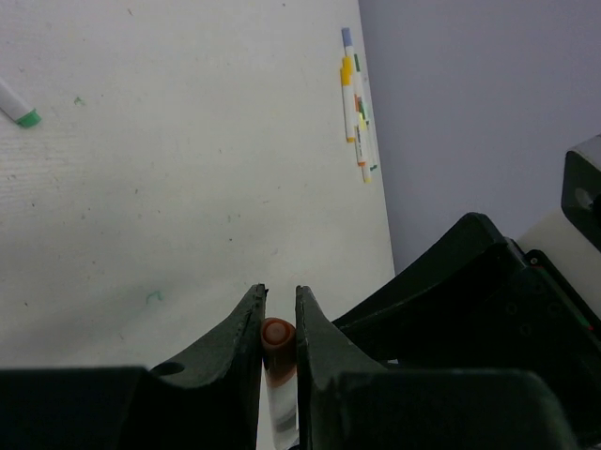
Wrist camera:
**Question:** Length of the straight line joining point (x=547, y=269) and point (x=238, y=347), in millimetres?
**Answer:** 136 millimetres

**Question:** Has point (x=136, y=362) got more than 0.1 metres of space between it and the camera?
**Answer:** Yes

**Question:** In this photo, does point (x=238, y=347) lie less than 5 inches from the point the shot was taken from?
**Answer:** Yes

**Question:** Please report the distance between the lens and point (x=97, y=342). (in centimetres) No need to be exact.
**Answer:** 24 centimetres

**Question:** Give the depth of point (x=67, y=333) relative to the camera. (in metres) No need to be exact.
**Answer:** 0.23 metres

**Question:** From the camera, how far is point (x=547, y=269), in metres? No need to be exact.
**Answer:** 0.15 metres

